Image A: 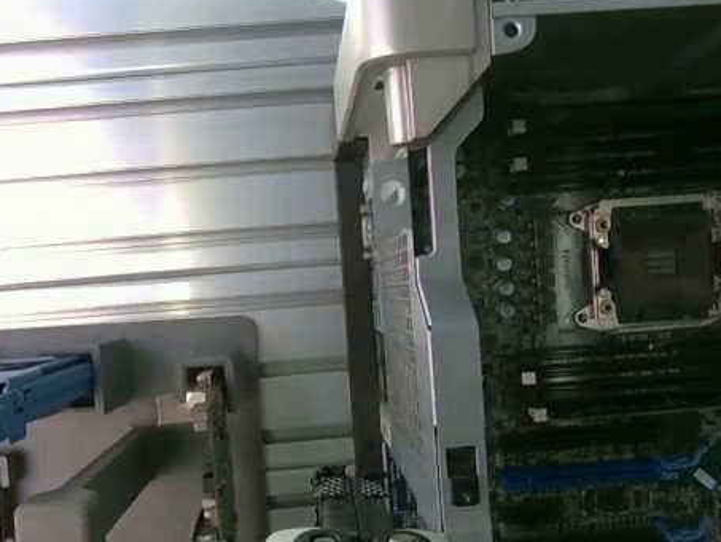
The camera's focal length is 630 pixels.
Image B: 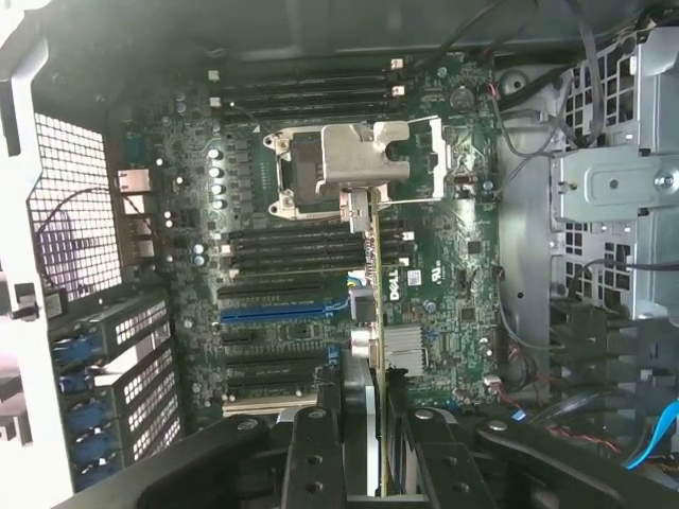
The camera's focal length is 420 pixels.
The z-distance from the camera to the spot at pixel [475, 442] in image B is 10 cm.
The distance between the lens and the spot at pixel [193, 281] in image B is 36 cm.
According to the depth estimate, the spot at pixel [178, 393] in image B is 36 cm from the camera.
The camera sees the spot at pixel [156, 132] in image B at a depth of 34 cm.
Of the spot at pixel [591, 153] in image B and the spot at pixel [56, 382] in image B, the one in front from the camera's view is the spot at pixel [56, 382] in image B.
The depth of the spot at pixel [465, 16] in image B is 28 cm.
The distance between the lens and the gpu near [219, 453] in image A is 29 cm.
